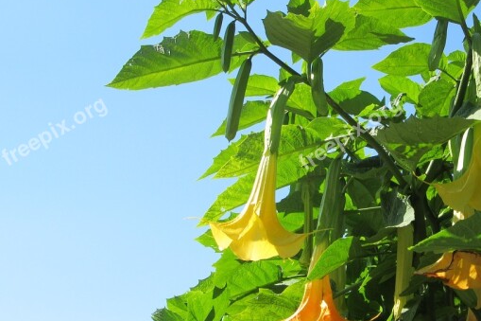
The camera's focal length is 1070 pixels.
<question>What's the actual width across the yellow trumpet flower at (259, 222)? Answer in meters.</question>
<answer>About 0.13 m across.</answer>
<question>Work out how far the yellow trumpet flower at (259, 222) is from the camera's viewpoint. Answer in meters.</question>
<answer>I'd say 1.47 m.</answer>
